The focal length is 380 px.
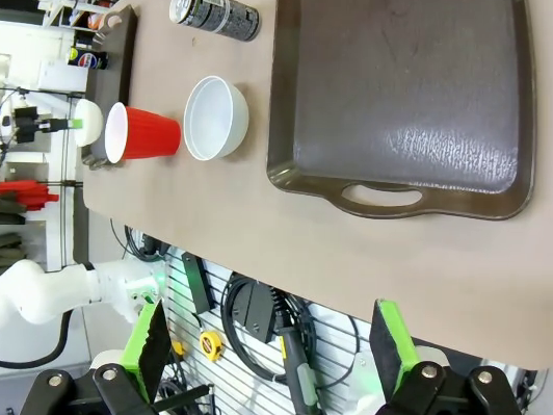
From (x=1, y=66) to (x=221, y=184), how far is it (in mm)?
3843

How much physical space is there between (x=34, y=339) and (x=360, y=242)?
14.839 ft

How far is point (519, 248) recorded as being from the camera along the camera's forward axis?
0.265 meters

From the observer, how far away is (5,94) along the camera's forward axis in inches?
118.15

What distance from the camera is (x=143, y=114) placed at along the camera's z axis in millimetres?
572

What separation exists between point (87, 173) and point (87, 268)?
0.299 m

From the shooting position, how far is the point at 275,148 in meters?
0.432

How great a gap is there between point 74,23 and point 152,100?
2842mm

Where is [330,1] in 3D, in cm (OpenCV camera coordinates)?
(6.3, -23.5, 38.5)

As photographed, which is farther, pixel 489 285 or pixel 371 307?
pixel 371 307

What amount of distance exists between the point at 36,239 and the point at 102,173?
3274 mm

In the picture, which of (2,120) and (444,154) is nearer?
(444,154)

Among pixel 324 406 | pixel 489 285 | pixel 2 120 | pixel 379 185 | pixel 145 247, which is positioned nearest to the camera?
pixel 489 285

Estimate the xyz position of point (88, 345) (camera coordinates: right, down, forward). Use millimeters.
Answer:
(-2345, 1757, 4125)

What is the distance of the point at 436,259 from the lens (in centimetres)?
32.1

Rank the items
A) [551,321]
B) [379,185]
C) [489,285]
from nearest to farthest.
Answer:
[551,321], [489,285], [379,185]

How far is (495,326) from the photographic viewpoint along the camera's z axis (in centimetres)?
27.8

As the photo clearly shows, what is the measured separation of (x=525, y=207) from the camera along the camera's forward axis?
0.260 m

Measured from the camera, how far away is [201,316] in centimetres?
84.5

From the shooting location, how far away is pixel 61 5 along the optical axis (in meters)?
2.251

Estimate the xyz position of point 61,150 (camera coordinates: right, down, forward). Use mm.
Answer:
(-2282, -607, 3537)

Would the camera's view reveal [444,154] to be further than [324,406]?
No

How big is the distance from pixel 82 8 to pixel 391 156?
2920 mm
